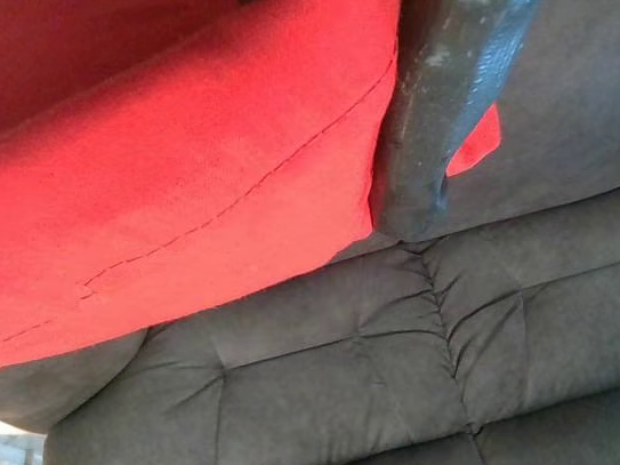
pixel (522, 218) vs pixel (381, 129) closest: pixel (381, 129)
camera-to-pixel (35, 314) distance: 2.8 inches
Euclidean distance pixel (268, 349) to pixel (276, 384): 2.3 inches
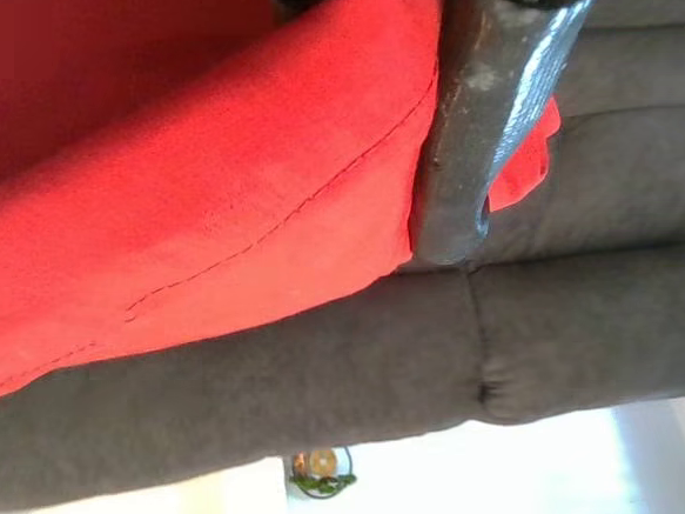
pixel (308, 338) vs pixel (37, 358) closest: pixel (37, 358)
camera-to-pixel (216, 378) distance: 21.1 inches
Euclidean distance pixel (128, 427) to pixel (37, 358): 20.2 inches
